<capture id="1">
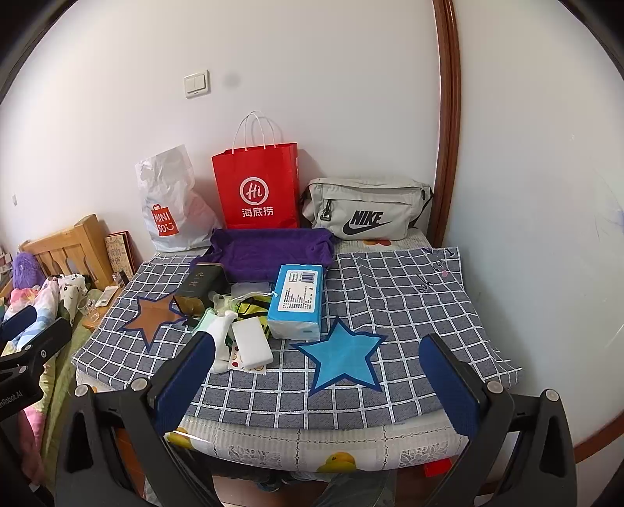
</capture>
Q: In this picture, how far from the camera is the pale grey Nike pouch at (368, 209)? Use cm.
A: 65.5 centimeters.
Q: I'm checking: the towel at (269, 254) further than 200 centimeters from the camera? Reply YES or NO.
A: NO.
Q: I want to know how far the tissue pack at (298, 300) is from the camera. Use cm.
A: 42.5 centimeters.
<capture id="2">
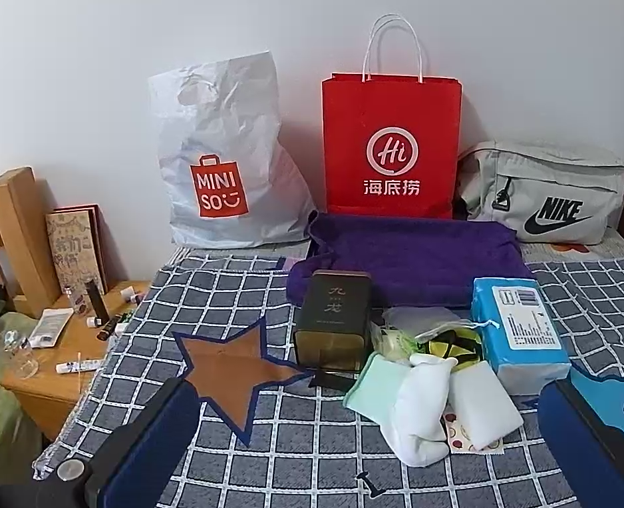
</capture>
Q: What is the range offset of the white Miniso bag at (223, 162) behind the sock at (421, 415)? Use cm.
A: 25.3 centimeters.
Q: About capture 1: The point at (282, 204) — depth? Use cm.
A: 66.7 centimeters.
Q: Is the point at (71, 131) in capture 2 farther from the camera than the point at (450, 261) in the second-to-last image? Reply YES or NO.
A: YES.
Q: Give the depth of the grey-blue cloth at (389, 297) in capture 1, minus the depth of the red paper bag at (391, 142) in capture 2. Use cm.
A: -14.9 centimeters.
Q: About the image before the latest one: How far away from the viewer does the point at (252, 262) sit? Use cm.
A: 61.8 centimeters.
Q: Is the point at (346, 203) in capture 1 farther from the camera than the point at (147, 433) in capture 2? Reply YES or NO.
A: YES.
